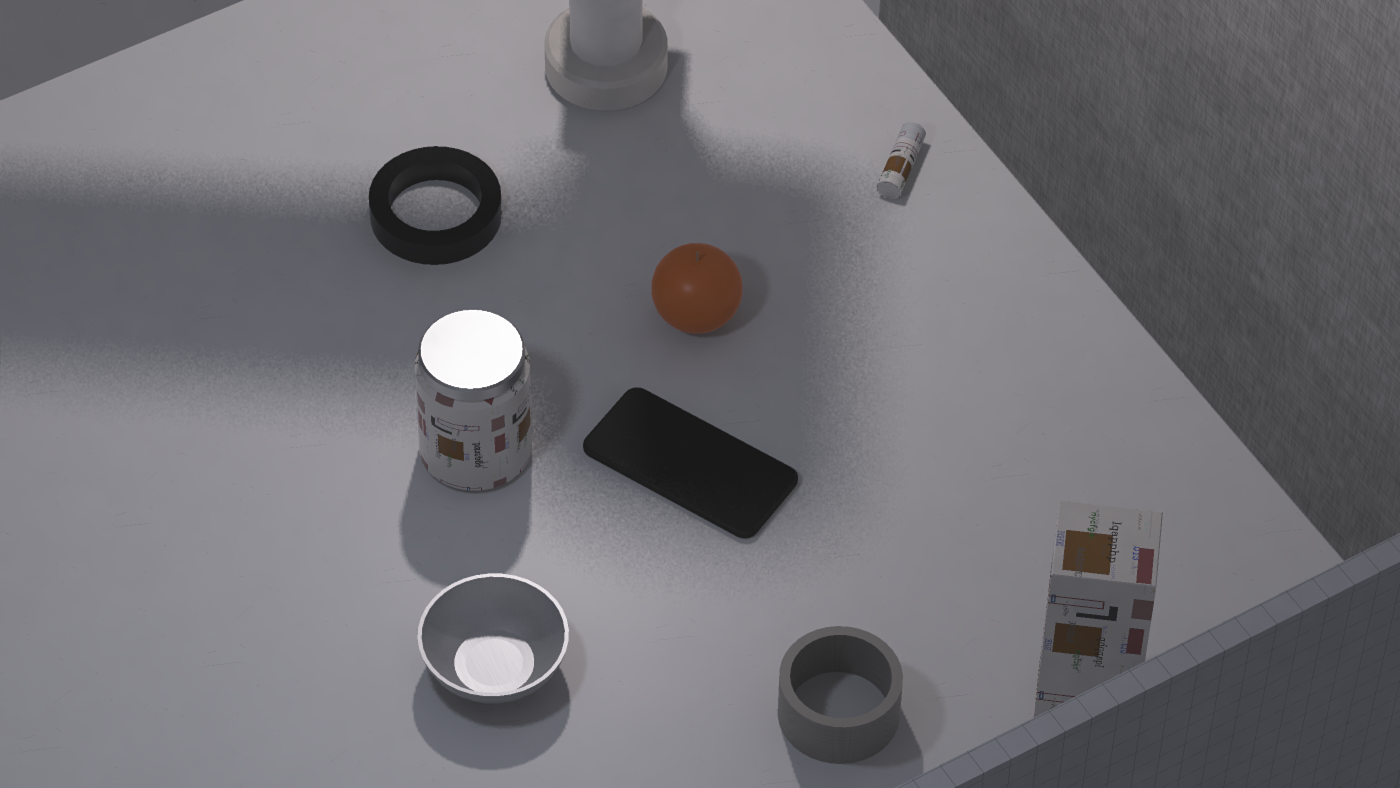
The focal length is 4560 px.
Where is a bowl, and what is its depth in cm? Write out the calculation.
Position in the image: (493, 637)
Edges: (418, 639), (568, 639)
Size in the image = 568 - 418 = 150 px
Actual size: about 11.3 cm
Depth = focal length * actual size / size in the image = 4560 * 11.3 / 150 = 343.5 cm
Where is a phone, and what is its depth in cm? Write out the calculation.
Position in the image: (690, 462)
Edges: (605, 416), (776, 508)
Size in the image = sqrt((776 - 605)^2 + (508 - 416)^2) = 194 px
Actual size: about 16.0 cm
Depth = focal length * actual size / size in the image = 4560 * 16.0 / 194 = 376.1 cm
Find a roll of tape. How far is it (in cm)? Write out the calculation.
Position in the image: (439, 240)
Edges: (369, 205), (501, 205)
Size in the image = 501 - 369 = 132 px
Actual size: about 10.7 cm
Depth = focal length * actual size / size in the image = 4560 * 10.7 / 132 = 369.6 cm
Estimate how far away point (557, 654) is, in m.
3.429
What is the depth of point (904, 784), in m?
2.999
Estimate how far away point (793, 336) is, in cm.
365.8
